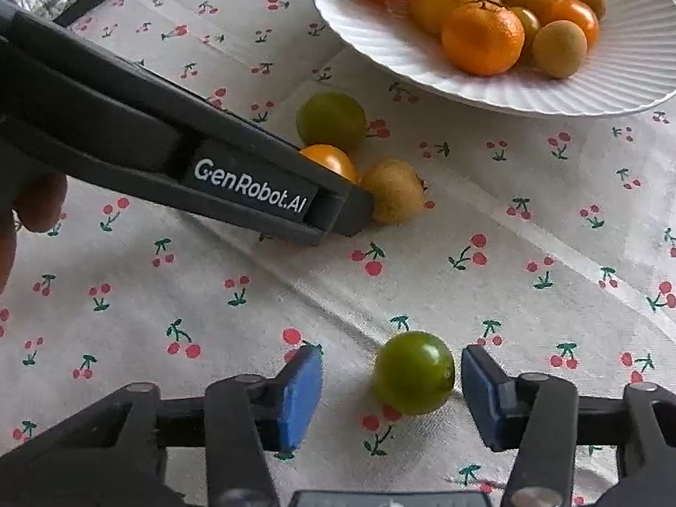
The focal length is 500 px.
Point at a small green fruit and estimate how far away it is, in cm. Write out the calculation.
Location: (413, 372)
Edge pixels: (409, 416), (419, 331)
Apparent span = sqrt((419 - 409)^2 + (416 - 331)^2) = 86 px
Physical span: about 2.8 cm
Depth = focal length * physical span / apparent span = 500 * 2.8 / 86 = 16.3 cm
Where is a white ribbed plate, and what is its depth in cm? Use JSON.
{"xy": [647, 69], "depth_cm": 21.3}
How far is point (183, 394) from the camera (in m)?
0.163
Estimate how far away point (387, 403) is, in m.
0.158
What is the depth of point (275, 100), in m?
0.235
